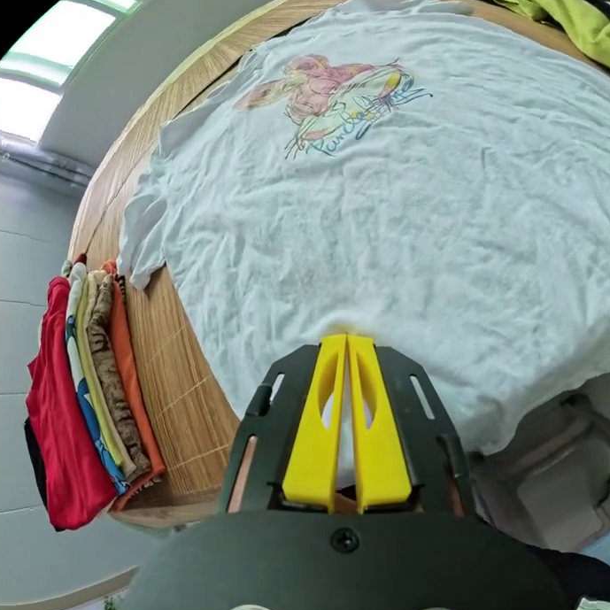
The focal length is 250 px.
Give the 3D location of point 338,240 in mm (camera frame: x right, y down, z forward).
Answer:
(30, -60, 226)

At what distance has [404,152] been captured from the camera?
21.0 centimetres

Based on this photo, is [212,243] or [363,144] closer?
[363,144]

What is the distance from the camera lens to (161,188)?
1.473 feet

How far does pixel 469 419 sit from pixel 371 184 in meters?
0.220

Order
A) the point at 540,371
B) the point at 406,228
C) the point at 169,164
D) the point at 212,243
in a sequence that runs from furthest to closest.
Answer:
the point at 169,164 > the point at 212,243 > the point at 406,228 > the point at 540,371

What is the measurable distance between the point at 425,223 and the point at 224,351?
23.7 centimetres

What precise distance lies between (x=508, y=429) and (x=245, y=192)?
380 millimetres

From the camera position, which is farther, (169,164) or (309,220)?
(169,164)

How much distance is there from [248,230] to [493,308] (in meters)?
0.262

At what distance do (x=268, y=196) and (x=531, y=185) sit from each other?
0.889 ft

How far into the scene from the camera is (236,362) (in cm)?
25.9

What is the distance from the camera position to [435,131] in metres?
0.198

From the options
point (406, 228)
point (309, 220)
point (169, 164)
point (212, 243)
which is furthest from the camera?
point (169, 164)

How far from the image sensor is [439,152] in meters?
0.192

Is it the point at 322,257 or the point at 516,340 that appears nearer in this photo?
the point at 516,340

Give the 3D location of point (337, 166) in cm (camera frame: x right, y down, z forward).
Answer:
(3.0, -14.7, 24.6)

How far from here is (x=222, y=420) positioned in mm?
257

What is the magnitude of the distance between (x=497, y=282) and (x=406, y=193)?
0.109 metres

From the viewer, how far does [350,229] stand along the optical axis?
0.729 ft

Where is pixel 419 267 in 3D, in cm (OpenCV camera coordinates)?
(8.8, -3.1, 18.3)

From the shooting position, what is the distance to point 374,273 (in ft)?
0.661

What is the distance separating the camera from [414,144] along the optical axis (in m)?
0.206
